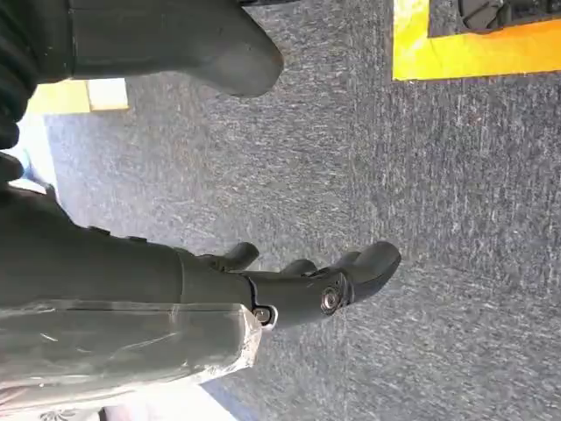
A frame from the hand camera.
Input: camera to the grey carpet at <492, 220> distance pls
A rough figure will do. Answer "n/a" if you can't see it.
Output: Somewhere near 56 cm.
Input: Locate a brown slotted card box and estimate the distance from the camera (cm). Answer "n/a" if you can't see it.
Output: n/a
